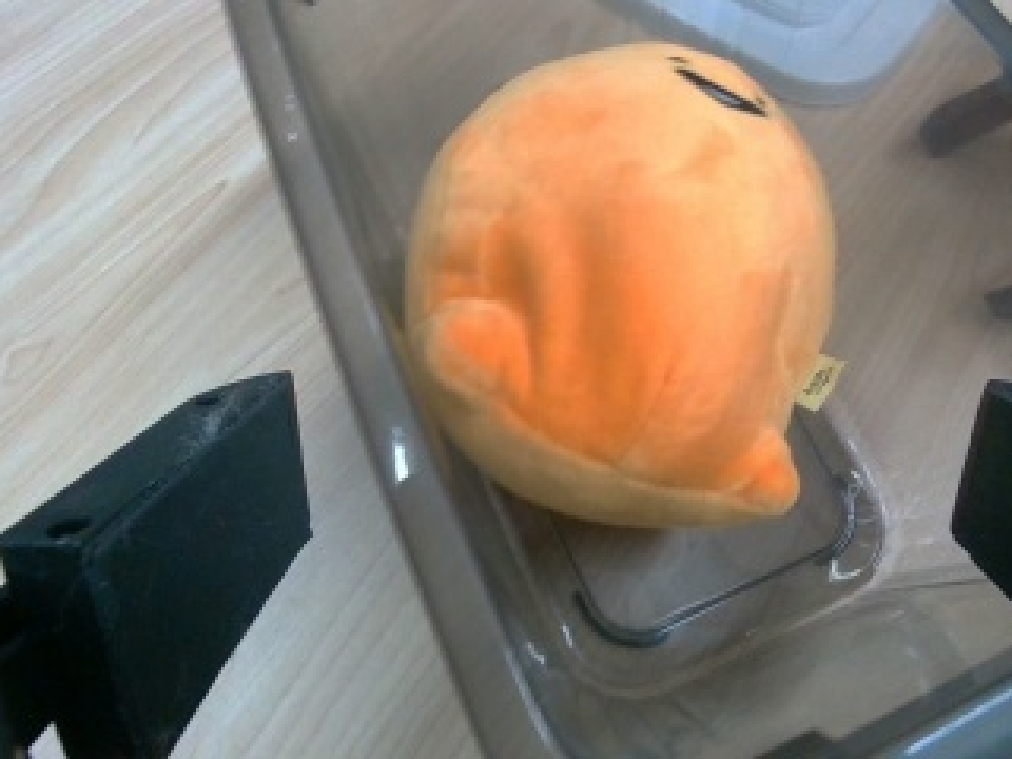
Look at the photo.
For the orange plush, the width is 11.1 centimeters.
